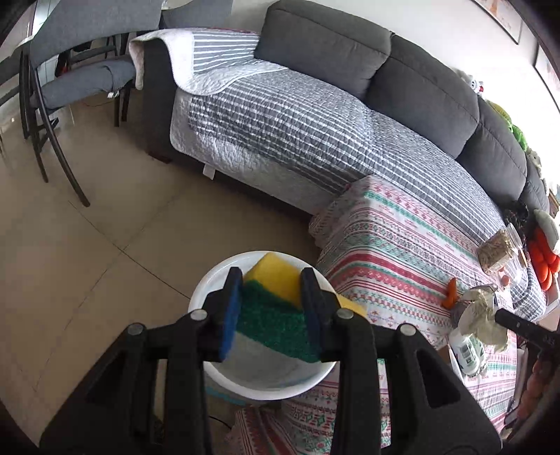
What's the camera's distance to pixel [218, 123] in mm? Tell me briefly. Looks like 534 mm.
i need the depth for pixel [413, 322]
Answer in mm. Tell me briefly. Roughly 240 mm from the viewpoint.
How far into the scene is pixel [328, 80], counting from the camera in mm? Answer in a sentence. That's 758 mm.
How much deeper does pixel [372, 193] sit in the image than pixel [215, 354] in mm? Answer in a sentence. Depth difference is 340 mm.
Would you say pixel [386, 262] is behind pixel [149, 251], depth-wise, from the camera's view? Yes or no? No
